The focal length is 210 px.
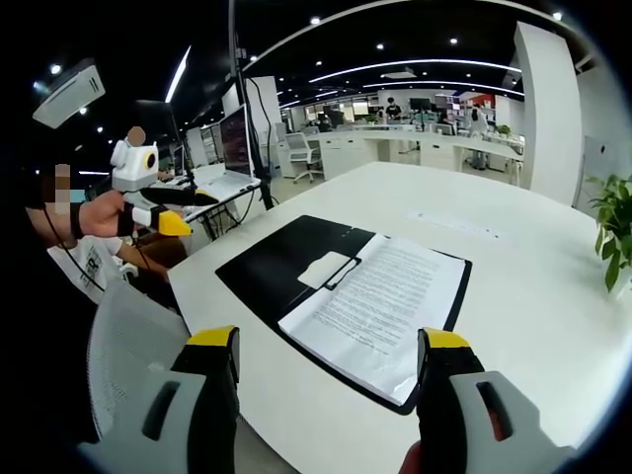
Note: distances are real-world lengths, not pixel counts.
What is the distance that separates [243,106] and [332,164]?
257.4 centimetres

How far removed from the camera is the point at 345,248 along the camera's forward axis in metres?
0.460

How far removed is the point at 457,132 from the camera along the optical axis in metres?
3.191

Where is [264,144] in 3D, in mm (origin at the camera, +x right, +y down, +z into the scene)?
(-1213, -1974, 3796)

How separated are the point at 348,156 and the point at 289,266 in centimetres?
256.7

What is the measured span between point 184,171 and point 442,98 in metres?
5.148

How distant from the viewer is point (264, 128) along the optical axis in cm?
385.6

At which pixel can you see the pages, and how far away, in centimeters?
(380, 301), 31.0 centimeters

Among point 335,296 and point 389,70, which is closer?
point 335,296

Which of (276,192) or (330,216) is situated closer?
(330,216)

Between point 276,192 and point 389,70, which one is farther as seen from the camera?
point 389,70

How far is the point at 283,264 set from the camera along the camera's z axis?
446mm

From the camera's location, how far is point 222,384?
0.084 meters

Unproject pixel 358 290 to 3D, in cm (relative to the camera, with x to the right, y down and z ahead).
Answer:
(5.8, 8.1, 33.7)

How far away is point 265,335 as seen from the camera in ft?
0.973

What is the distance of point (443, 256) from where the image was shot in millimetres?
372

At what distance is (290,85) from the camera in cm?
452.7

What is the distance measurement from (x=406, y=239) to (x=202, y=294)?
1.551 feet
